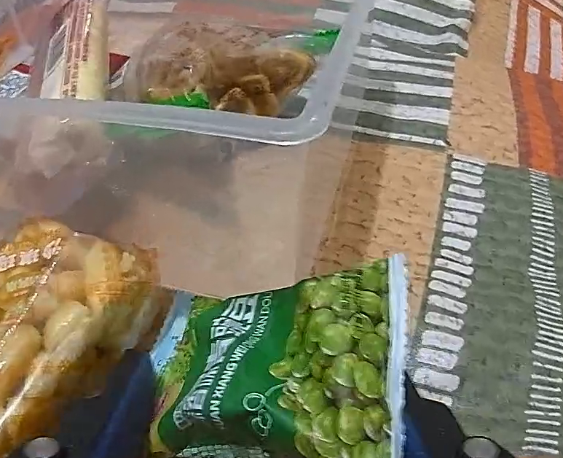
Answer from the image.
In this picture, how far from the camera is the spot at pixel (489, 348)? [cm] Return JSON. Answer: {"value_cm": 12.1}
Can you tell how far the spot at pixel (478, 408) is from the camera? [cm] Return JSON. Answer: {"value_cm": 10.8}
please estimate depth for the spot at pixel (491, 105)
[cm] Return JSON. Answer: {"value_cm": 21.1}
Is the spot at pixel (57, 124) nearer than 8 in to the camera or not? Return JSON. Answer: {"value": true}
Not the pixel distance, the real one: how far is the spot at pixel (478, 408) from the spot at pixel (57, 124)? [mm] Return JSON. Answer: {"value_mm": 132}
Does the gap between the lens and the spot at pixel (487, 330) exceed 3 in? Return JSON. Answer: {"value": true}
